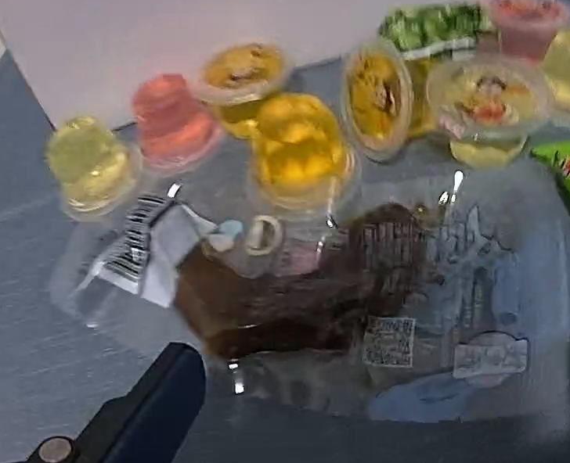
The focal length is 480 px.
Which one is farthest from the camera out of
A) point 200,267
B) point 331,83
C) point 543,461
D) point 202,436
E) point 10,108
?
point 10,108

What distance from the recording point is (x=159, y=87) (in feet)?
0.659

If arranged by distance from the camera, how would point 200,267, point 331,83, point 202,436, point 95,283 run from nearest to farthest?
point 202,436 → point 200,267 → point 95,283 → point 331,83

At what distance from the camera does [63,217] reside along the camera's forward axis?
0.210 m

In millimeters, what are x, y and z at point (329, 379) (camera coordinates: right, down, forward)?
(12, 45, 140)

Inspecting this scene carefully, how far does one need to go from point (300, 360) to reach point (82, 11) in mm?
171

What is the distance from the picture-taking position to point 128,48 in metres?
0.205

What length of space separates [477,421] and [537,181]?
0.095m

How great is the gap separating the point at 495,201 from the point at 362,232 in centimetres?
5.1

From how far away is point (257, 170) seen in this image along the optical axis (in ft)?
0.591

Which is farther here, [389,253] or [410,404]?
[389,253]

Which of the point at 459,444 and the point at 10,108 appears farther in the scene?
the point at 10,108

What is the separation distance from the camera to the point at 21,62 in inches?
7.75

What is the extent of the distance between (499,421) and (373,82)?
127mm

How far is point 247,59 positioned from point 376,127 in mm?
65

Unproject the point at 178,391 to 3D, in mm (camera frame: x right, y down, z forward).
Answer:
(-25, 35, 101)

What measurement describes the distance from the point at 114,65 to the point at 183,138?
5.5 centimetres

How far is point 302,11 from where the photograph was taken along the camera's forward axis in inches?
8.13

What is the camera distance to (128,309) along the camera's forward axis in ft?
0.564

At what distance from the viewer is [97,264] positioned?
186mm

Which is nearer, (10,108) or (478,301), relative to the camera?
(478,301)

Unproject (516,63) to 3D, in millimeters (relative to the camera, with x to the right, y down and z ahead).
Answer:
(86, -65, 159)

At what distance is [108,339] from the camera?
16.7cm
